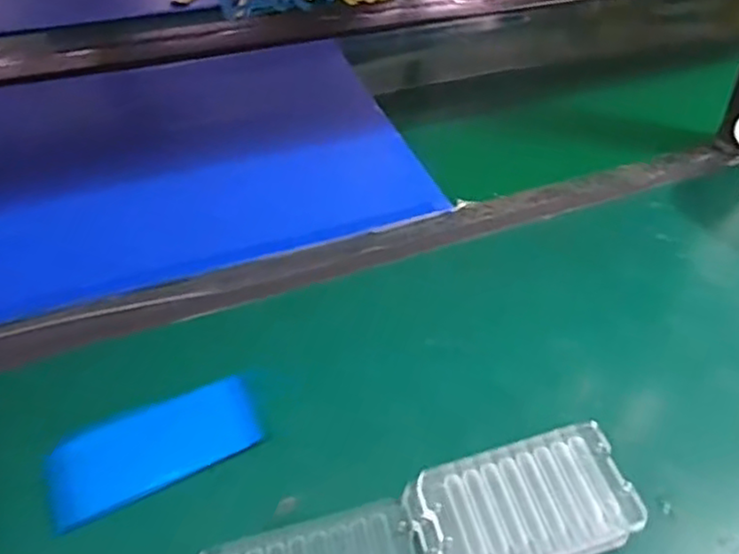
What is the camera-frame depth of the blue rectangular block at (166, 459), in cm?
43.6
